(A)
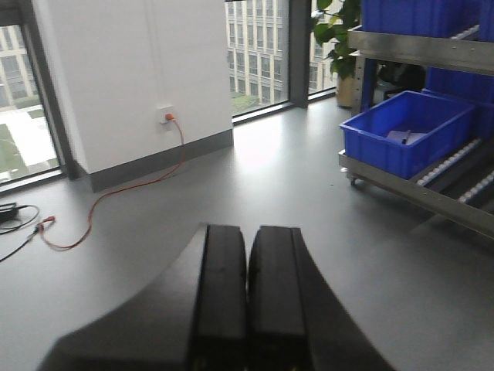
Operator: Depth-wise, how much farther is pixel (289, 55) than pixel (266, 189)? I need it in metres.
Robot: 0.84
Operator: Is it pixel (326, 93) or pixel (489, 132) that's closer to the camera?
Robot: pixel (489, 132)
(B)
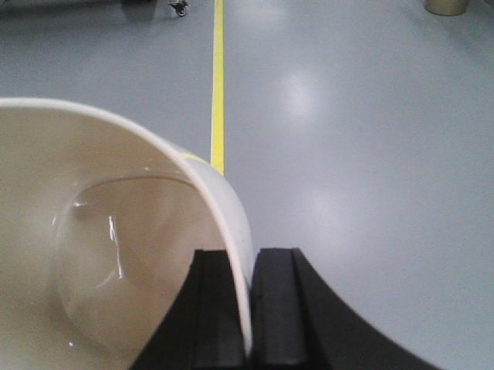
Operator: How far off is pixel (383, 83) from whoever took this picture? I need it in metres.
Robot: 1.81
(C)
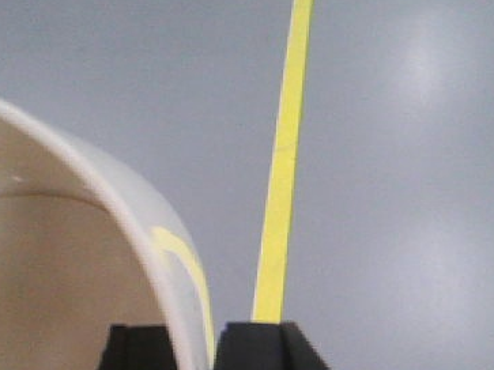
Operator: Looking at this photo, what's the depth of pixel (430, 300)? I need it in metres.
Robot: 1.29
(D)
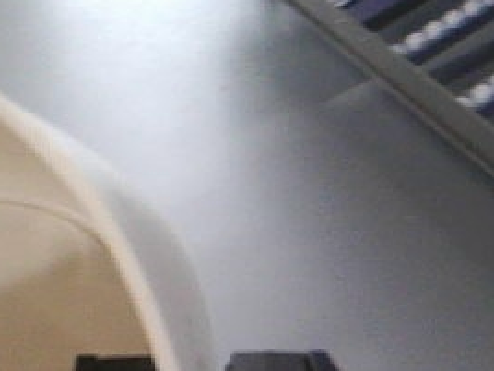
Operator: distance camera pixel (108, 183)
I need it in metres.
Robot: 0.13
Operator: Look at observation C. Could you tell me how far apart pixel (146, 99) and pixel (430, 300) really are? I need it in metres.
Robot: 0.87
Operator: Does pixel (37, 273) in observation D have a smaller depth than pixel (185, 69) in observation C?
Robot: Yes
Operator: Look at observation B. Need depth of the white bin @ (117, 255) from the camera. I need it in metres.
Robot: 0.21
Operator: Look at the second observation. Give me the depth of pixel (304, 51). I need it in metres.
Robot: 2.06
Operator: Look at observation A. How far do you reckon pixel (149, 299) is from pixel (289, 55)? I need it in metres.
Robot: 2.85
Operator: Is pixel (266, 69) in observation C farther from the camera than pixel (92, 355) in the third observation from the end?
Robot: Yes
